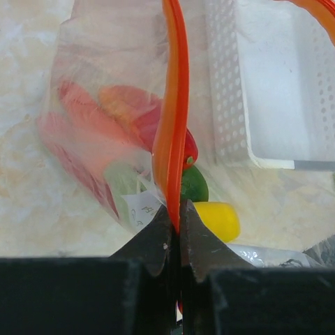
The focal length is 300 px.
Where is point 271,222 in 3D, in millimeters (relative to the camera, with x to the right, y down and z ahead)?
(148, 78, 423)

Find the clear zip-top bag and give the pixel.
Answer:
[93, 70]

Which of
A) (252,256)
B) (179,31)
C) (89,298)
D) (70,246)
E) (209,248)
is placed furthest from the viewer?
(252,256)

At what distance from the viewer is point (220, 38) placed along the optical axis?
1.286ft

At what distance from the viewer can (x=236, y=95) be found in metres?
0.346

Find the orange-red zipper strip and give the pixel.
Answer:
(170,104)

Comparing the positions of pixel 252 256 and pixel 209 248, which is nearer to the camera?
pixel 209 248

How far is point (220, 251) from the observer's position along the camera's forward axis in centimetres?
8.3

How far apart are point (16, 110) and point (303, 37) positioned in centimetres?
46.1

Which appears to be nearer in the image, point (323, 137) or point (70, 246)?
point (70, 246)

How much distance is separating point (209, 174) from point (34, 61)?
0.807ft

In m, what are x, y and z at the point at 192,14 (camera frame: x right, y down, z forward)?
(0.037, -0.218, 0.428)

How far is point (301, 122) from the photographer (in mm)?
475

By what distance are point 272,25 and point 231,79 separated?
20.2cm

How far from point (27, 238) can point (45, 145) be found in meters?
0.097

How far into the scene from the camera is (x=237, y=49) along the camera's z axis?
1.137ft

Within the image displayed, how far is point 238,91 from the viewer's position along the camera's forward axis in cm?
34.1

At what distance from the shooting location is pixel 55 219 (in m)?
0.320

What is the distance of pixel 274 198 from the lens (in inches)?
17.01
